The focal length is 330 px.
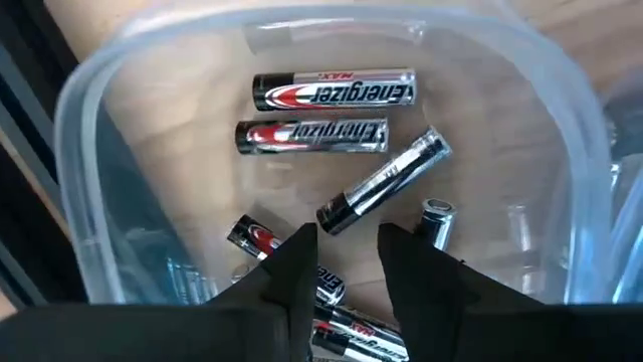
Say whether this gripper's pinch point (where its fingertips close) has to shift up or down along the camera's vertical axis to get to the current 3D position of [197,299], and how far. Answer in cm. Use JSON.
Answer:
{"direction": "down", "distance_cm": 2.7}

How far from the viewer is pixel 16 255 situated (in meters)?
0.121

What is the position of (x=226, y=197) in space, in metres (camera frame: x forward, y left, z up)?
(0.113, 0.034, -0.005)

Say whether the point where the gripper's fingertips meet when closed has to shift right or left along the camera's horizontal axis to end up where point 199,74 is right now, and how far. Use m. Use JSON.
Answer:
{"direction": "left", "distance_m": 0.049}

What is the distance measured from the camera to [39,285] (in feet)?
0.412

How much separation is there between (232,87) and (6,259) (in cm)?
10.9

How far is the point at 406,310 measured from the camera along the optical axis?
0.084 m

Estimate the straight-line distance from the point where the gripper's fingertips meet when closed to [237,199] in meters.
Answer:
0.042

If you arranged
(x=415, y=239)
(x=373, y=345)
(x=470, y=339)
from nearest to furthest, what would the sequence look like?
(x=470, y=339), (x=415, y=239), (x=373, y=345)

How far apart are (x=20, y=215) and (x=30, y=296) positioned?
3.2 centimetres

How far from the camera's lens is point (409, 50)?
0.298 feet

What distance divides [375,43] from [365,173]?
3.8 centimetres

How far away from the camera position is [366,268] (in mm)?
111

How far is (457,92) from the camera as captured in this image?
0.091 metres

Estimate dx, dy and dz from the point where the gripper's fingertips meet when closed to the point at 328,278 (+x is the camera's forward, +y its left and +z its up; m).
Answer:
(-0.002, 0.009, -0.012)

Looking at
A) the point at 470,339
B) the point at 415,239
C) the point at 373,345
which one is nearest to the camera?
the point at 470,339

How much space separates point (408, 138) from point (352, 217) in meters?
0.030

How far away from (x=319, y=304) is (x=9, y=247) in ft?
0.383

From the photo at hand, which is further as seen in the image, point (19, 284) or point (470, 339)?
point (19, 284)

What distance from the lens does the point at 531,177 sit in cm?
9.6

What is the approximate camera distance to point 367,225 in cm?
10.8

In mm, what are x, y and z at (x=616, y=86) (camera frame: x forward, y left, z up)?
(84, -76, 25)

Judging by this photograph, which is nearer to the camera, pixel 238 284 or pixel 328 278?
pixel 238 284

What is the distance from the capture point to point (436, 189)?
0.101 metres

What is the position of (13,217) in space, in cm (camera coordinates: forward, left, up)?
(12.0, 11.6, -1.3)

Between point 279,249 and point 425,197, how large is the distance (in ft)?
0.161

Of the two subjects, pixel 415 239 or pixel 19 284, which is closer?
pixel 415 239
